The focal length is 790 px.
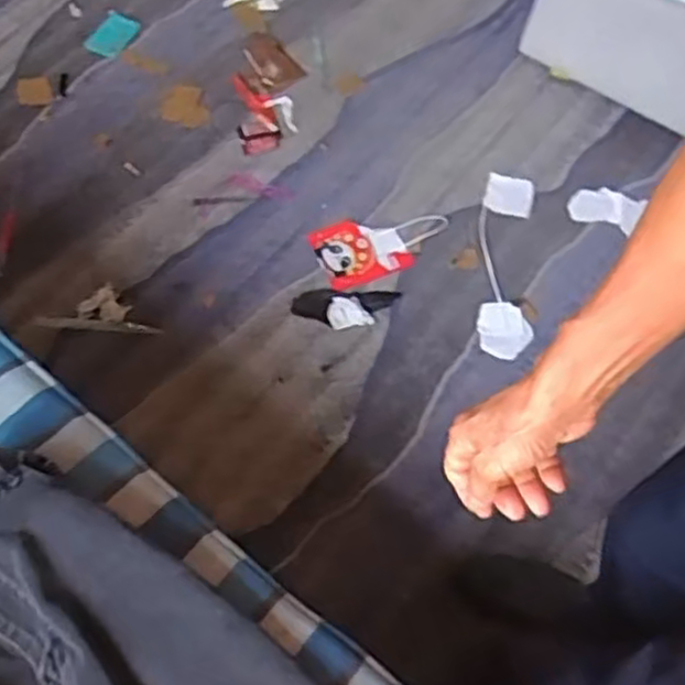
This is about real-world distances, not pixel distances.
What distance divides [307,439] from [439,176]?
1.835 feet

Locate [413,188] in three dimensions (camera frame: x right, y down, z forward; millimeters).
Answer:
(117, -275, 1449)

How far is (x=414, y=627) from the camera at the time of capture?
42.94 inches

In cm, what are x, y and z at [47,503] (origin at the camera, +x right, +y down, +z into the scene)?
(-26.8, 14.6, 67.9)

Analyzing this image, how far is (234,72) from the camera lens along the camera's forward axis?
1550 mm

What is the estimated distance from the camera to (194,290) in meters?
1.33

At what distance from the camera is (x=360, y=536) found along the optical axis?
115.7 cm

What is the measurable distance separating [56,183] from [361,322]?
0.60m

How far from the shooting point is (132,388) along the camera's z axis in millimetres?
1216

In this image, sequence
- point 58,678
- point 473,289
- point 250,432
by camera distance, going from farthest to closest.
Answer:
1. point 473,289
2. point 250,432
3. point 58,678

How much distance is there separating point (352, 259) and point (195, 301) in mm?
280

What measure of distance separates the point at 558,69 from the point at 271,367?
0.79 metres

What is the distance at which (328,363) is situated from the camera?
129.4cm

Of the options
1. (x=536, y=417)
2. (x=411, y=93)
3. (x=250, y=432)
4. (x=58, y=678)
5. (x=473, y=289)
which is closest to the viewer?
(x=536, y=417)

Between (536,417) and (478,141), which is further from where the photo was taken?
(478,141)

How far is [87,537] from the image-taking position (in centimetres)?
67.5

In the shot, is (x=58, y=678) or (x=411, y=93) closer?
(x=58, y=678)

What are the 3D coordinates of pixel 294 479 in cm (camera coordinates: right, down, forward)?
(-7.8, 20.6, 118.5)

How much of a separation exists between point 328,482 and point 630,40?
906mm

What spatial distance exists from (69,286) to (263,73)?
586 millimetres

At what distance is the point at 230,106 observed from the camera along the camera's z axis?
4.987ft

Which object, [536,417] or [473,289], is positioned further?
[473,289]

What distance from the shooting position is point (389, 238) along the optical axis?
1.40 meters
